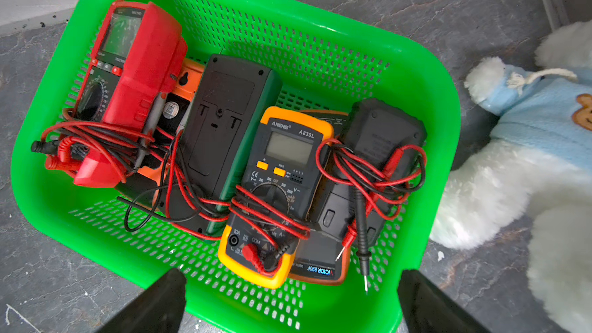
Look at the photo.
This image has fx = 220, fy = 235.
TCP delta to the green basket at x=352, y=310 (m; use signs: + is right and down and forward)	(0.05, 0.12, 0.06)
